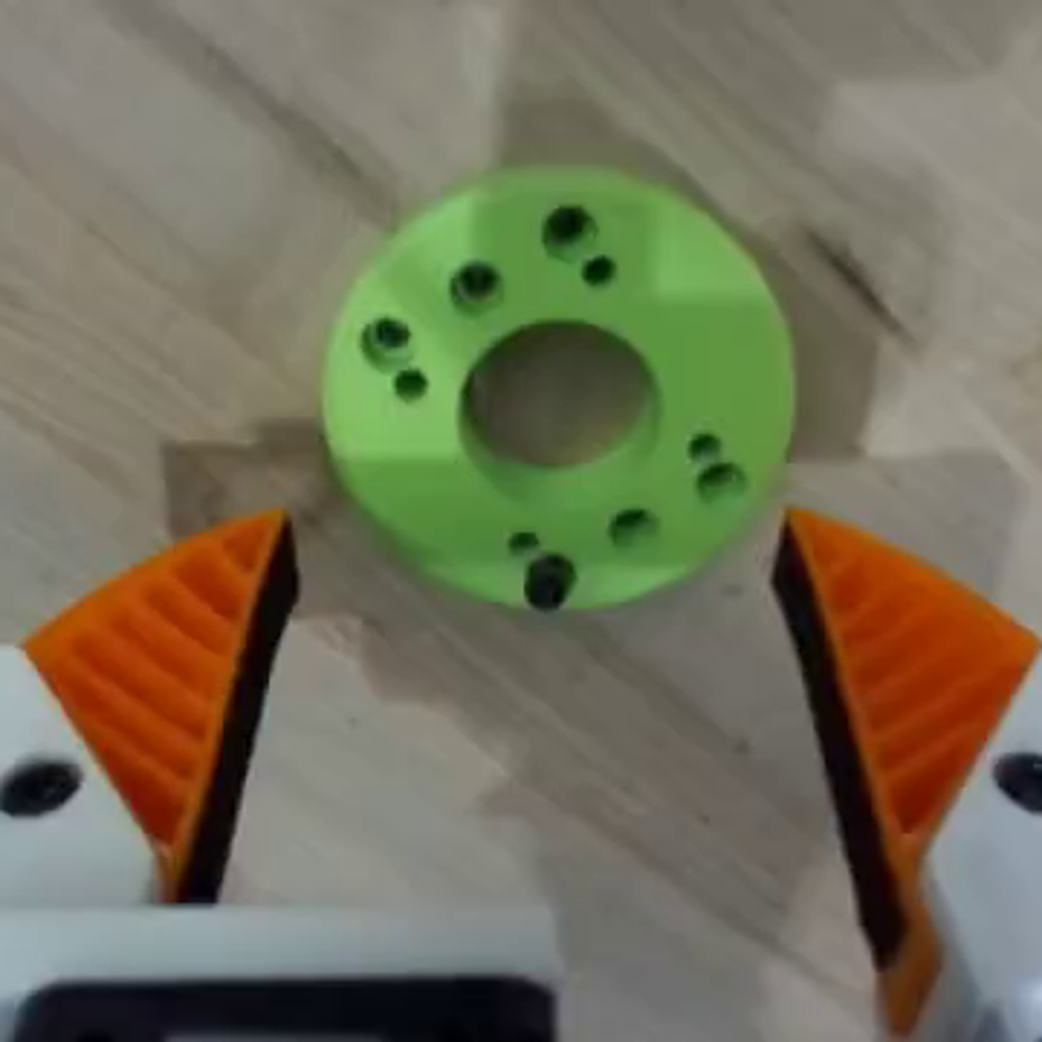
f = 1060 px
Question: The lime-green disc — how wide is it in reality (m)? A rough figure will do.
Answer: 0.09

